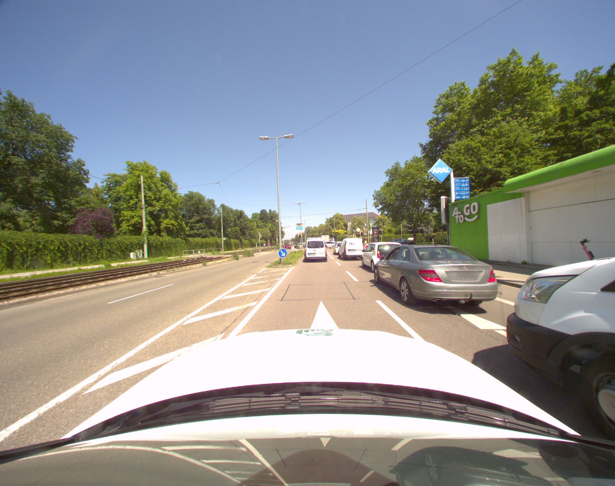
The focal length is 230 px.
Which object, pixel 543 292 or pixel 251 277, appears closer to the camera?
pixel 543 292

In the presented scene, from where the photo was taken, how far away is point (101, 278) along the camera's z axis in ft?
43.0

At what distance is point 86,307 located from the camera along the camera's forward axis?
20.7 ft

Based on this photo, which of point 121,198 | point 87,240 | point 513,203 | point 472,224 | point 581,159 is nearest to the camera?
point 581,159

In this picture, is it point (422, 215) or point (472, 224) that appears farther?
point (422, 215)

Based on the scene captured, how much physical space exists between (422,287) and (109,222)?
3079 cm

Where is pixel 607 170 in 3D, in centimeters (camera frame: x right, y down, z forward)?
(987, -233, 768)

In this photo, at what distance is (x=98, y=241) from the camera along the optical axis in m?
22.9

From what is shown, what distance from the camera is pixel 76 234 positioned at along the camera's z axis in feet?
71.7

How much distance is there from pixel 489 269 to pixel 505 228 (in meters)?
9.37

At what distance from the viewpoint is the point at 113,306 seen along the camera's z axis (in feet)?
20.0

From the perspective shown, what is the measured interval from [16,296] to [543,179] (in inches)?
781

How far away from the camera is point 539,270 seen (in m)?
2.16

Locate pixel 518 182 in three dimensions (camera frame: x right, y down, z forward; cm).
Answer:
(880, -247, 979)

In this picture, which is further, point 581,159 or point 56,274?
point 56,274

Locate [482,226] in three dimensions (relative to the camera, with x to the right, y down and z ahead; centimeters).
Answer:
(987, -86, 1333)

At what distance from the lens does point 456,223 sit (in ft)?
51.9

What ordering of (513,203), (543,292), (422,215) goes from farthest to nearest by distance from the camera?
(422,215)
(513,203)
(543,292)

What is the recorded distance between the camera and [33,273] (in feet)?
53.7

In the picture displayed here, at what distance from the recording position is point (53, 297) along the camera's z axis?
308 inches

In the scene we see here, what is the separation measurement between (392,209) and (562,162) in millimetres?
41995

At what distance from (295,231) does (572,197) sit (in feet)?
107

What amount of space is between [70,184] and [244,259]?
20256 millimetres
